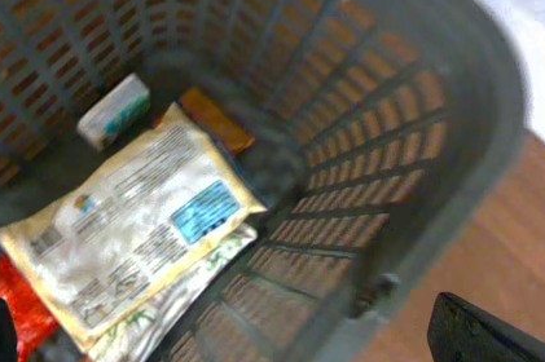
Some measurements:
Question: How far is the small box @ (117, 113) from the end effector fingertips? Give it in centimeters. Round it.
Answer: 34 centimeters

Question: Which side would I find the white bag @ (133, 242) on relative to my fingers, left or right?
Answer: left

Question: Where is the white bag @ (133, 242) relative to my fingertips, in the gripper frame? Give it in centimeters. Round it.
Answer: 8 centimeters to the left / 15 centimeters down / 24 centimeters forward

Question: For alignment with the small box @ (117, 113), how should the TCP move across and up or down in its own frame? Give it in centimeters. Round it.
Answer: 10 centimeters to the left / 6 centimeters down

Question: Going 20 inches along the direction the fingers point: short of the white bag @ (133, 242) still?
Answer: no

